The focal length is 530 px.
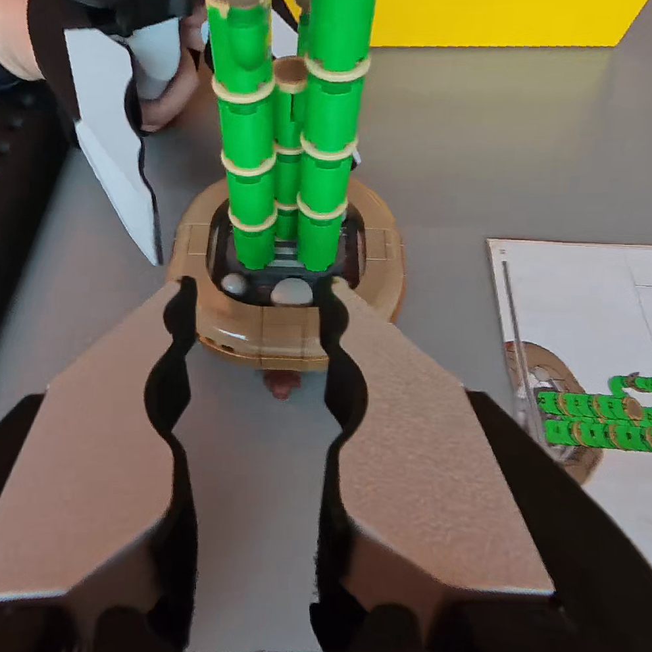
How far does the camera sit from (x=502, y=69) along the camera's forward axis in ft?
1.249

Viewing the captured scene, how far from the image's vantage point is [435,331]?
26.3cm

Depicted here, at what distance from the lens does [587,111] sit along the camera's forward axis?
360 millimetres

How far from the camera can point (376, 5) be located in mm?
358

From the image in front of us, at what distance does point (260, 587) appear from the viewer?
19.6 cm

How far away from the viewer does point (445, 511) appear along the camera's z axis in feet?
0.246

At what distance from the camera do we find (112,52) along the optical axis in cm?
21.6
